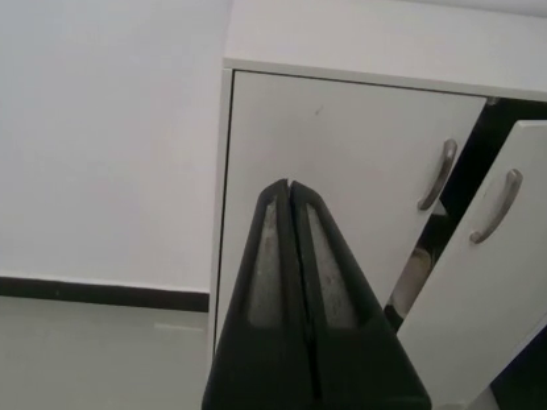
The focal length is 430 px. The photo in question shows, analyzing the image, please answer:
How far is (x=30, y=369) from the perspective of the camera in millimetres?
844

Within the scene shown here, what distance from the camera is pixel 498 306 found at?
0.597 meters

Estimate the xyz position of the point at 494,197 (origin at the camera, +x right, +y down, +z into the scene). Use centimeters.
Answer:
(23.1, -0.8, 46.5)

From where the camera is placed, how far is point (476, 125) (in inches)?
16.58

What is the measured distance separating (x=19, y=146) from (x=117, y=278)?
346 millimetres

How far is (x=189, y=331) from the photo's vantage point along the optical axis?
94.6 centimetres

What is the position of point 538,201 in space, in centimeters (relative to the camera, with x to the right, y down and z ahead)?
(28.3, -0.4, 47.6)

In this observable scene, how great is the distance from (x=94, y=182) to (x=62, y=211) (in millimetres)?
104

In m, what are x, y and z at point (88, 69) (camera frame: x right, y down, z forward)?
(-0.272, -0.200, 0.633)

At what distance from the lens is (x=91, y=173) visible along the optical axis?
749mm

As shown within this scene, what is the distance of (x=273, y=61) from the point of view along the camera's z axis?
35.6 centimetres

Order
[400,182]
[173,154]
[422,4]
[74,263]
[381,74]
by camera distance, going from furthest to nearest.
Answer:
[74,263]
[173,154]
[422,4]
[400,182]
[381,74]

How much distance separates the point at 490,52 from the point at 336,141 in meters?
0.197

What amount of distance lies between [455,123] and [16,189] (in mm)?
730

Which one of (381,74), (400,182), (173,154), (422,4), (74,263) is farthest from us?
(74,263)

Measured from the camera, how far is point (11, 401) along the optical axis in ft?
2.613

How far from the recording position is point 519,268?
1.794ft

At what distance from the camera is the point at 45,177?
0.754 metres

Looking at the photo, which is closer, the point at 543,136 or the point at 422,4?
the point at 543,136

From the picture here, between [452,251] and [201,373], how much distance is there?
591 millimetres

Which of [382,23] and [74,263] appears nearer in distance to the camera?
[382,23]

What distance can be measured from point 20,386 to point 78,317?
0.564ft

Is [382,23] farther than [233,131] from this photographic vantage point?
Yes
